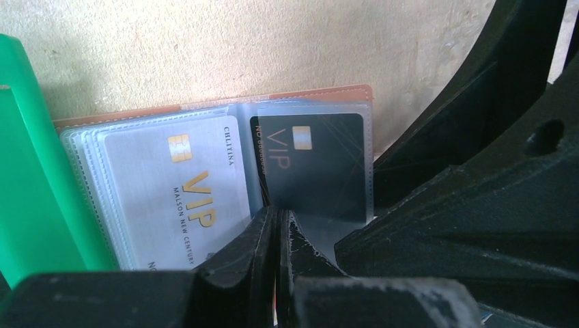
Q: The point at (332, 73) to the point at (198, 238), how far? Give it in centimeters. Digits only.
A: 10.9
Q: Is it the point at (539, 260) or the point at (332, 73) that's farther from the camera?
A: point at (332, 73)
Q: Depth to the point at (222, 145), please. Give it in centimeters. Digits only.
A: 13.3
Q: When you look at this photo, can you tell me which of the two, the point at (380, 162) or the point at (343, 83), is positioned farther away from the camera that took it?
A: point at (343, 83)
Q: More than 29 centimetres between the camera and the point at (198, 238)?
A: no
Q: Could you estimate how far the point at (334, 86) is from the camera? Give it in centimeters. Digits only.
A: 16.1
